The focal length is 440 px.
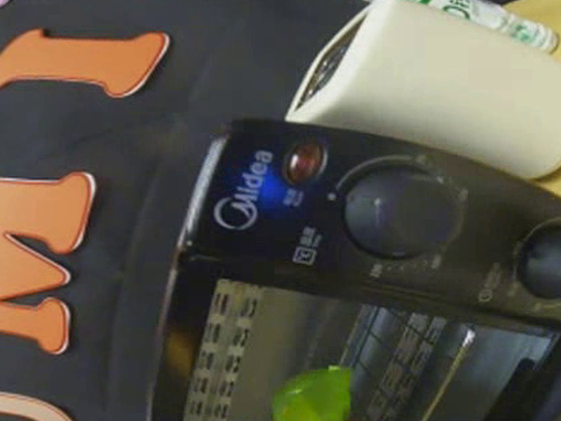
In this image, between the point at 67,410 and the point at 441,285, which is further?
the point at 67,410

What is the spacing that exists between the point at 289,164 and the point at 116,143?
571mm

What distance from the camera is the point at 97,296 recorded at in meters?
0.665

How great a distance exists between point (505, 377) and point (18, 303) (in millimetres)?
728

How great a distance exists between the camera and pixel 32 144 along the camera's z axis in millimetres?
613

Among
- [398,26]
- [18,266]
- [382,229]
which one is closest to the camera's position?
[382,229]

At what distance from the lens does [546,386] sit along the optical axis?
0.160 metres

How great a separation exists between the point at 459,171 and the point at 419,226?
2.8 centimetres

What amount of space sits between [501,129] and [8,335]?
78.6cm

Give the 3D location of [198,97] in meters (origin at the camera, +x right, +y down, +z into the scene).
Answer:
(-0.124, -0.203, 0.646)

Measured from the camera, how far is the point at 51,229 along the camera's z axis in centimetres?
63.5

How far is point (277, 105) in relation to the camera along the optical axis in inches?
26.07

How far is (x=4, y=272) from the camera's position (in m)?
0.627

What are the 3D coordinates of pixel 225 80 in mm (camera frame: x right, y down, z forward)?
(-86, -234, 647)

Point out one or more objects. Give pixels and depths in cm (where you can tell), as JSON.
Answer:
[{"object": "cream box-shaped appliance", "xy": [445, 94]}, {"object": "black toaster oven", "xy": [385, 234], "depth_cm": 13.6}, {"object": "plastic bottle", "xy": [452, 0]}]

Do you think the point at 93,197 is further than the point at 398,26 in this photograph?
Yes

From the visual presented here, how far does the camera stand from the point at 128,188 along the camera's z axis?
0.650 meters

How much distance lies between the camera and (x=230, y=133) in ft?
0.444
